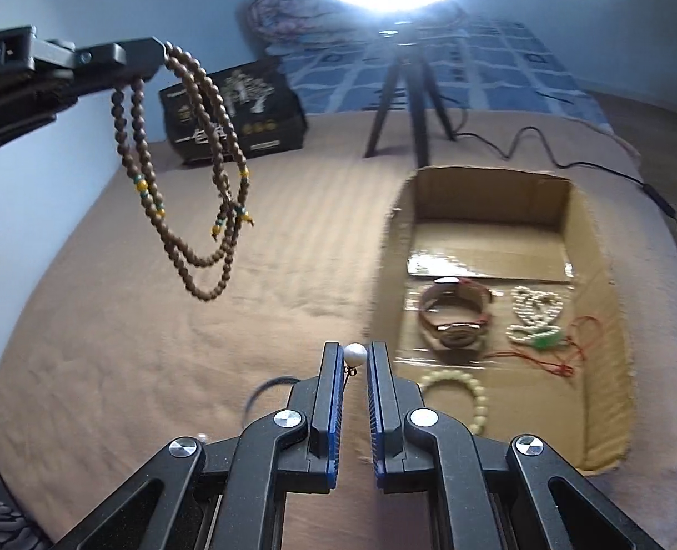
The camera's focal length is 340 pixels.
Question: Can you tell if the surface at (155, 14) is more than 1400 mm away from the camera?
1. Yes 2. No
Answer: 2

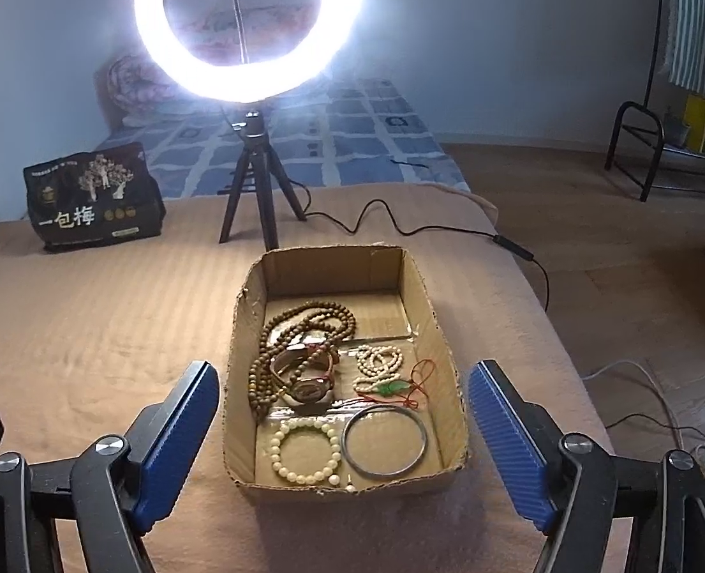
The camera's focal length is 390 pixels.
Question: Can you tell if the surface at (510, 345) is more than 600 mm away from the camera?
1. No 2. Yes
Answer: 1

